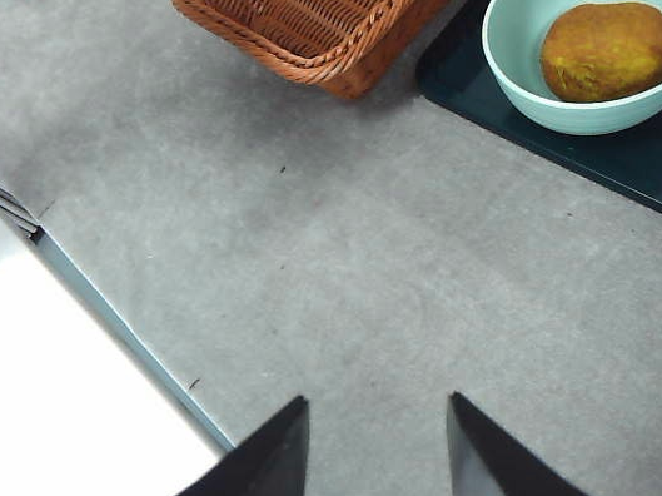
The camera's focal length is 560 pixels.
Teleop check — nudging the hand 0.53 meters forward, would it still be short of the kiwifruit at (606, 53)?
no
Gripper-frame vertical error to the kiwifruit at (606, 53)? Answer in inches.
Go 2.9 inches up.
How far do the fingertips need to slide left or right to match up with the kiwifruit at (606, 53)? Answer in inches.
My estimate is 4.8 inches to the right.
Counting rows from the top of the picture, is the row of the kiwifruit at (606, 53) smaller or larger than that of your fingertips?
The row number is smaller for the kiwifruit at (606, 53).
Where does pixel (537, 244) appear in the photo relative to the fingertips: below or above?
Pixel (537, 244) appears above the fingertips in the photo.
